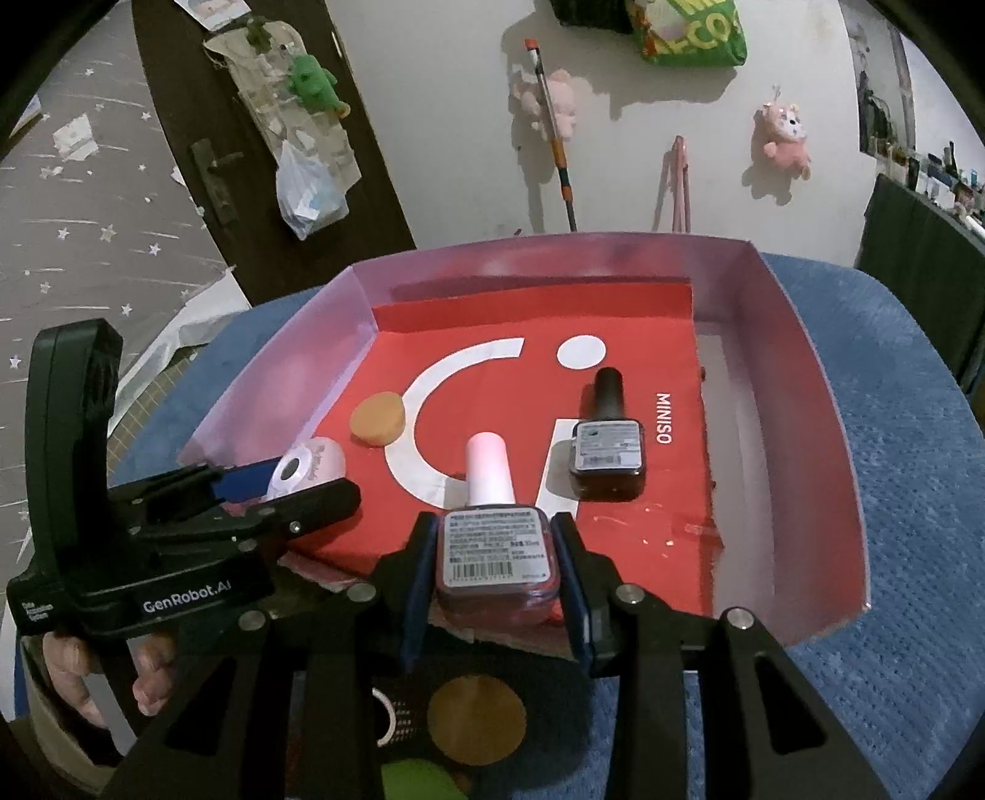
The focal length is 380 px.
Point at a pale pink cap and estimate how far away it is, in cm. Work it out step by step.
Location: (487, 465)
Edge pixels: (466, 470), (509, 467)
Size in the image = √((509 - 466)² + (470 - 467)²) = 43 px
Physical size ≈ 1.6 cm
Distance from the camera = focal length × physical size / size in the image = 380 × 1.6 / 43 = 14.1 cm
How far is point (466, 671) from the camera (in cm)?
13.3
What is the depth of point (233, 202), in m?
0.663
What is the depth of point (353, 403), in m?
0.269
